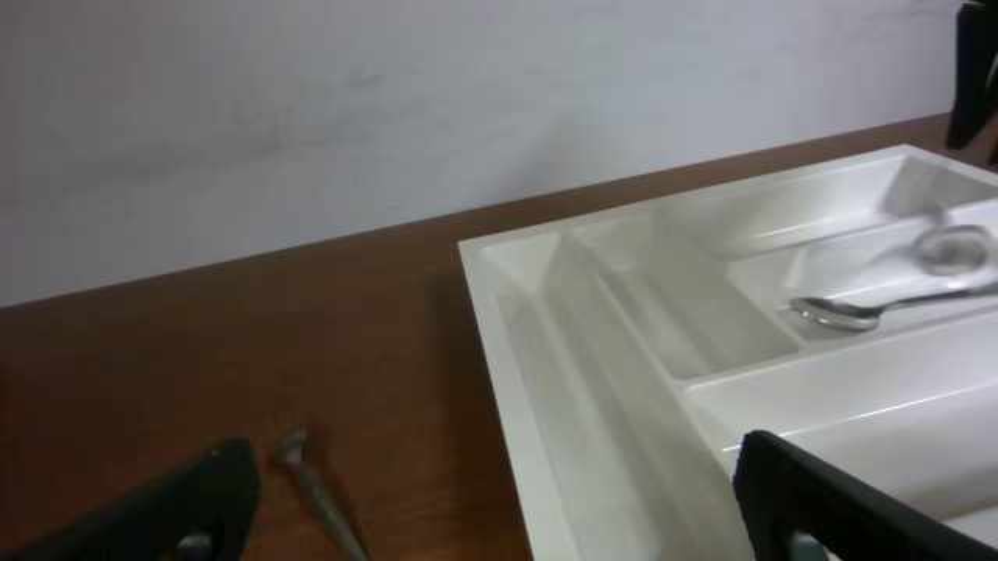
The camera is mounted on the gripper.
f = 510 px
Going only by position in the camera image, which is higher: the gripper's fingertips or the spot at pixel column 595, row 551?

The gripper's fingertips are higher in the camera image.

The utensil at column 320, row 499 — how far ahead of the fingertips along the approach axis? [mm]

Something like 134 millimeters.

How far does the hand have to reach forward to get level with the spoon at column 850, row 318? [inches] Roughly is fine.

Roughly 9 inches ahead of the tips.

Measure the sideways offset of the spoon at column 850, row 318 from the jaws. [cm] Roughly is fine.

25 centimeters right, roughly.

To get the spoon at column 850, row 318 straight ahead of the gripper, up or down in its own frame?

You'd move down.

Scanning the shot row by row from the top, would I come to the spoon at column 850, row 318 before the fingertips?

Yes.

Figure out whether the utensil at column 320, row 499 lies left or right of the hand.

From what I can see, left.

